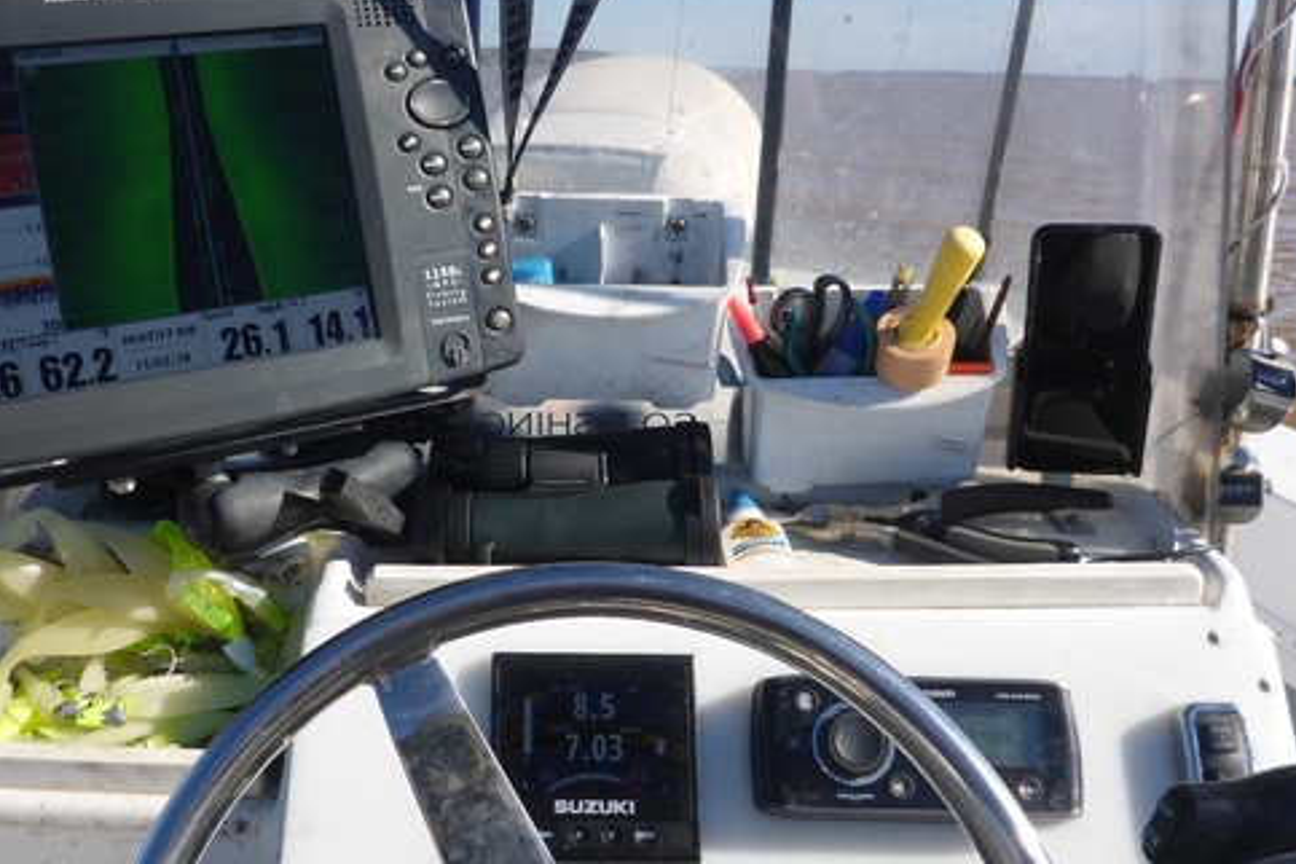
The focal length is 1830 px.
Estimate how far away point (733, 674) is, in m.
0.930
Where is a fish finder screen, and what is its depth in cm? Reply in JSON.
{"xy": [119, 210], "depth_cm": 89.5}
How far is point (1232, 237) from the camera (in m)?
1.144
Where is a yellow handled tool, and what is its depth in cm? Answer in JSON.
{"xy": [943, 285], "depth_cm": 102.7}
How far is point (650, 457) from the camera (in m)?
1.076
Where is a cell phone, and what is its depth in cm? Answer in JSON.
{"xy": [1085, 350], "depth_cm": 108.4}
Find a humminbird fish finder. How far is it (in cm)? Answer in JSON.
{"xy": [135, 216], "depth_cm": 89.8}
